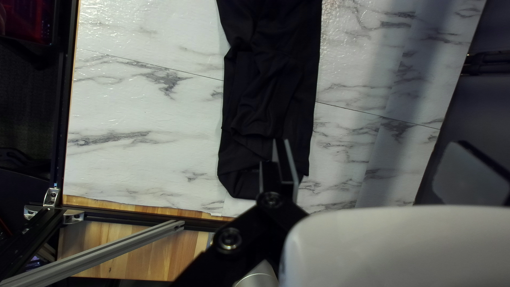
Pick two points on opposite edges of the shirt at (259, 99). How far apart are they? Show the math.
Actual span ~ 18.5 cm
Endpoints: (223, 99), (315, 99)
Span in the image = 315 - 223 = 92 px
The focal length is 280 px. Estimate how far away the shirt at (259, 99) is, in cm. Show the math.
Depth = focal length * actual span / span in the image = 280 * 18.5 / 92 = 56.3 cm
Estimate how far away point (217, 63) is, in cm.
52.3
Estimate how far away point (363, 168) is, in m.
0.636
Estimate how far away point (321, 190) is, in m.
0.629
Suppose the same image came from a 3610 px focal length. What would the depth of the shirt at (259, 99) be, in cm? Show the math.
Depth = focal length * actual span / span in the image = 3610 * 18.5 / 92 = 725.9 cm
